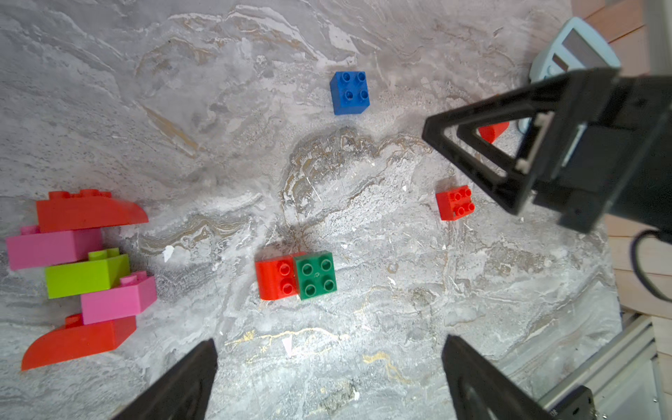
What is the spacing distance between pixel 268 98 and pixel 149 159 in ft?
0.365

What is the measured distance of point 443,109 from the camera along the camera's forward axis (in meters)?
0.287

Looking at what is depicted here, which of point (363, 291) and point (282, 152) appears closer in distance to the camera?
point (282, 152)

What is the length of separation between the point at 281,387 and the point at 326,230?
0.145 meters

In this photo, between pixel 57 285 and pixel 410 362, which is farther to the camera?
pixel 410 362

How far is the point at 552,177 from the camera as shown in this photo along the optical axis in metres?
0.111

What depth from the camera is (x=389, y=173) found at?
0.858 feet

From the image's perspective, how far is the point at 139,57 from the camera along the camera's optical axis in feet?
0.625

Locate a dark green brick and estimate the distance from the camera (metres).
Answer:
[316, 274], 0.196 metres

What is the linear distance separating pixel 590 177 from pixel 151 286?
0.911 ft

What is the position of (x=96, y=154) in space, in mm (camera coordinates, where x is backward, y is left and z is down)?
(-181, 180, -44)

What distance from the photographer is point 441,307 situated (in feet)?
0.925

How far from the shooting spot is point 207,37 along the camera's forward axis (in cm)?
20.6

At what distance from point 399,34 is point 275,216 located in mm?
238

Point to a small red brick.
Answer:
(455,202)

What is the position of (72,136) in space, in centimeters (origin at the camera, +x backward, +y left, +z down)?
(-17.7, 19.3, -5.6)

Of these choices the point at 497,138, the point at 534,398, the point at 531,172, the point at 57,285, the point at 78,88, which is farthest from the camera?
the point at 534,398

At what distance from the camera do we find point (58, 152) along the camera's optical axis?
0.174 meters

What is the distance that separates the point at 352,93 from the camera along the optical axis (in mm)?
224
